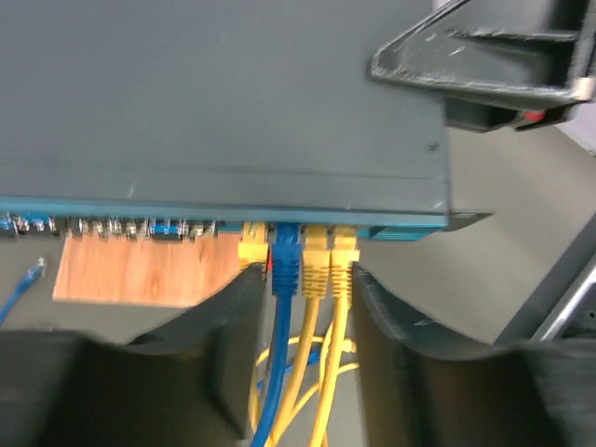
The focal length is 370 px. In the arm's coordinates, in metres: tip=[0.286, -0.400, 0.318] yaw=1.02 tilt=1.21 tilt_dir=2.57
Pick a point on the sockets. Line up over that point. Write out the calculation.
Sockets: pixel (140, 226)
Spot straight below the gripper: (303, 278)
Offset right in the image ~ -0.071 m
Offset up in the image ~ 0.020 m
Image right, in the arm's axes = (cos(yaw), sin(yaw)) = (cos(1.02), sin(1.02)) = (0.523, 0.852)
Image up, in the arm's axes = (-sin(yaw), cos(yaw)) = (-0.852, 0.523)
Move = offset right * image right + offset up * image up = -0.071 * (0.523, 0.852) + 0.020 * (-0.852, 0.523) = (-0.054, -0.050) m
Goal = tip + move = (0.286, -0.400) + (-0.054, -0.050) = (0.232, -0.450) m
Distance to move = sqrt((-0.054)**2 + (-0.050)**2) = 0.074 m
Lined up to begin with (within 0.02 m)? 0.074 >= 0.02, so no
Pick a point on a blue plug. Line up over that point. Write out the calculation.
Blue plug: pixel (285, 263)
Spot straight below the gripper: (303, 278)
Offset right in the image ~ -0.008 m
Offset up in the image ~ 0.006 m
Image right, in the arm's axes = (cos(yaw), sin(yaw)) = (cos(1.02), sin(1.02)) = (0.523, 0.852)
Image up, in the arm's axes = (-sin(yaw), cos(yaw)) = (-0.852, 0.523)
Move = offset right * image right + offset up * image up = -0.008 * (0.523, 0.852) + 0.006 * (-0.852, 0.523) = (-0.009, -0.004) m
Goal = tip + move = (0.286, -0.400) + (-0.009, -0.004) = (0.277, -0.404) m
Distance to move = sqrt((-0.009)**2 + (-0.004)**2) = 0.010 m
Lined up to begin with (within 0.02 m)? 0.010 < 0.02, so yes
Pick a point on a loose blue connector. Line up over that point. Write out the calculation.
Loose blue connector: pixel (33, 272)
Spot straight below the gripper: (303, 278)
Offset right in the image ~ -0.305 m
Offset up in the image ~ 0.055 m
Image right, in the arm's axes = (cos(yaw), sin(yaw)) = (cos(1.02), sin(1.02)) = (0.523, 0.852)
Image up, in the arm's axes = (-sin(yaw), cos(yaw)) = (-0.852, 0.523)
Move = offset right * image right + offset up * image up = -0.305 * (0.523, 0.852) + 0.055 * (-0.852, 0.523) = (-0.206, -0.231) m
Goal = tip + move = (0.286, -0.400) + (-0.206, -0.231) = (0.080, -0.631) m
Distance to move = sqrt((-0.206)**2 + (-0.231)**2) = 0.310 m
Lined up to begin with (within 0.02 m)? 0.310 >= 0.02, so no
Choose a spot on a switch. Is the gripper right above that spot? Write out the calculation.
Switch: pixel (223, 93)
Spot straight below the gripper: (303, 278)
Offset right in the image ~ -0.037 m
Offset up in the image ~ 0.077 m
Image right, in the arm's axes = (cos(yaw), sin(yaw)) = (cos(1.02), sin(1.02)) = (0.523, 0.852)
Image up, in the arm's axes = (-sin(yaw), cos(yaw)) = (-0.852, 0.523)
Move = offset right * image right + offset up * image up = -0.037 * (0.523, 0.852) + 0.077 * (-0.852, 0.523) = (-0.085, 0.009) m
Goal = tip + move = (0.286, -0.400) + (-0.085, 0.009) = (0.201, -0.391) m
Distance to move = sqrt((-0.085)**2 + 0.009**2) = 0.085 m
Lined up (within 0.02 m)? 0.085 >= 0.02, so no
